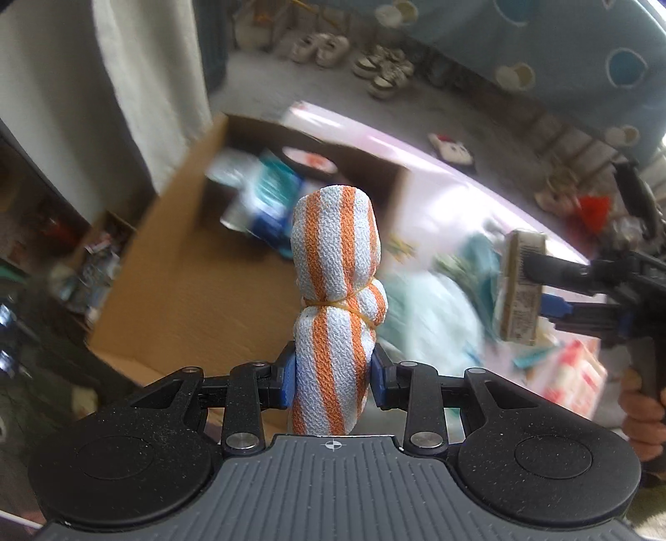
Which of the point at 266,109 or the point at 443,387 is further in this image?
the point at 266,109

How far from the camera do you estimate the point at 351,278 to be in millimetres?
134

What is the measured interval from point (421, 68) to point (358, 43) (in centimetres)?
34.0

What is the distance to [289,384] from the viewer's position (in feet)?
0.360

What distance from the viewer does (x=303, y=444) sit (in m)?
0.061

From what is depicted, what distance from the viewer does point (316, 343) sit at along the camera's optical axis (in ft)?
0.410

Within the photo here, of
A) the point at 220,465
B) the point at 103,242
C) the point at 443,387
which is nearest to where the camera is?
the point at 220,465

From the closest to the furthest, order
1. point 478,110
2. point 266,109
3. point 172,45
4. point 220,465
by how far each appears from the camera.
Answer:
1. point 220,465
2. point 172,45
3. point 266,109
4. point 478,110

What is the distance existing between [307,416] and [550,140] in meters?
1.655

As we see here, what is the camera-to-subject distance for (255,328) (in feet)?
1.337

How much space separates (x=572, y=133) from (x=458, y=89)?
1.980 ft

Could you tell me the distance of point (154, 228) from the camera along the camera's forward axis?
0.339 m

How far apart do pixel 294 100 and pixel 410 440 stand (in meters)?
1.251

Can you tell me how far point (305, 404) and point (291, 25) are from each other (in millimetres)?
1754

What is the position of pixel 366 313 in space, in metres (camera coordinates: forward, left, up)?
(0.136, -0.014, -0.015)

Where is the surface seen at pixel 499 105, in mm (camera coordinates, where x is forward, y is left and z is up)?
(1177, -780, 823)

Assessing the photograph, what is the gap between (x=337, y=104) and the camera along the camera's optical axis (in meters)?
1.089

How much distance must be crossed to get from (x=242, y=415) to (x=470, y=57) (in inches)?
57.17

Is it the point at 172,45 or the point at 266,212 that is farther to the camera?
the point at 172,45

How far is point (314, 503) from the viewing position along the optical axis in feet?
0.146

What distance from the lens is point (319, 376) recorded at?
12.2 cm

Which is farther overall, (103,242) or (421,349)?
(103,242)

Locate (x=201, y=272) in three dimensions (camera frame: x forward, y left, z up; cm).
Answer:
(42.1, 19.2, 0.8)
